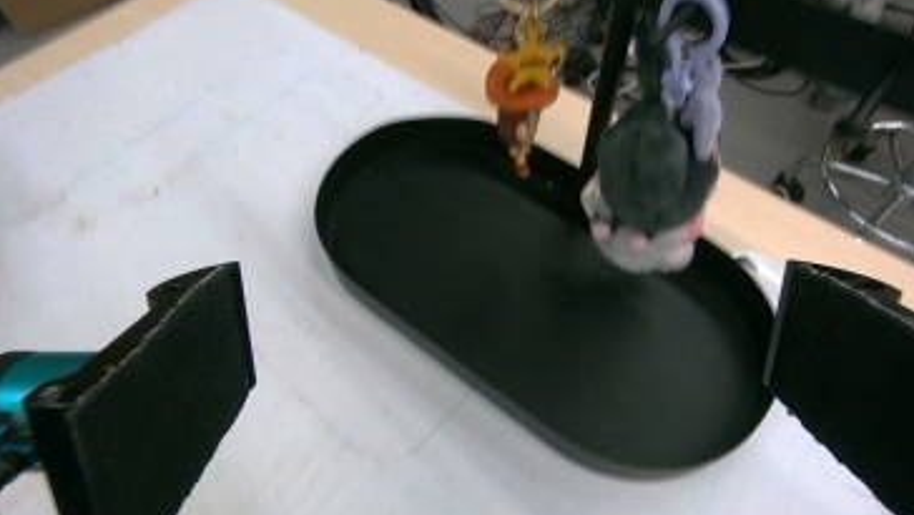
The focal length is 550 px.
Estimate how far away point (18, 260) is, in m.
0.377
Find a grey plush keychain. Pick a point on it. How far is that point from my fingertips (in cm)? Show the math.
Where the fingertips would meet: at (491, 302), depth: about 11.2 cm
Grey plush keychain: at (646, 192), depth: about 24.3 cm
Ahead = object depth - fingertip depth = 24.3 - 11.2 = 13.1 cm
Right of the fingertips: about 8.0 cm
Down from the fingertips: about -4.0 cm
Straight-line distance = sqrt(ahead^2 + right^2 + down^2) = sqrt(13.1^2 + 8.0^2 + (-4.0)^2) = 15.9 cm
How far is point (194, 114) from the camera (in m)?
0.450
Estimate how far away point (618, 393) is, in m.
0.302
